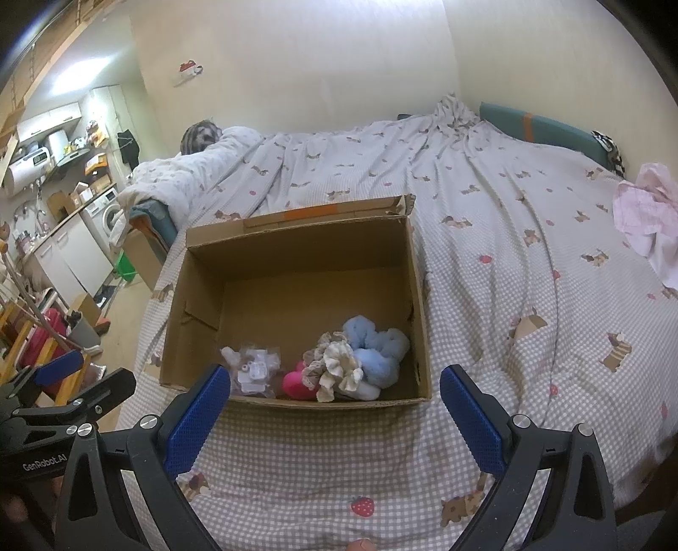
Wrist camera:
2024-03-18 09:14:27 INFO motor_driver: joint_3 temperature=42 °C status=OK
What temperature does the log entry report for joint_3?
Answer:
42 °C
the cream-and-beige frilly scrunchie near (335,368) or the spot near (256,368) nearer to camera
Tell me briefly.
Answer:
The cream-and-beige frilly scrunchie, I think.
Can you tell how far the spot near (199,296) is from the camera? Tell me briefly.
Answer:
About 32.7 cm.
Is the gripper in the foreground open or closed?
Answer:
It is open.
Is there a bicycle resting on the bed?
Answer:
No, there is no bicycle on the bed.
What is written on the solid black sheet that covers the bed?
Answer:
The sheet is pale and patterned, not solid black.
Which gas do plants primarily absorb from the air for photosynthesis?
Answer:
Plants primarily absorb carbon dioxide for photosynthesis.
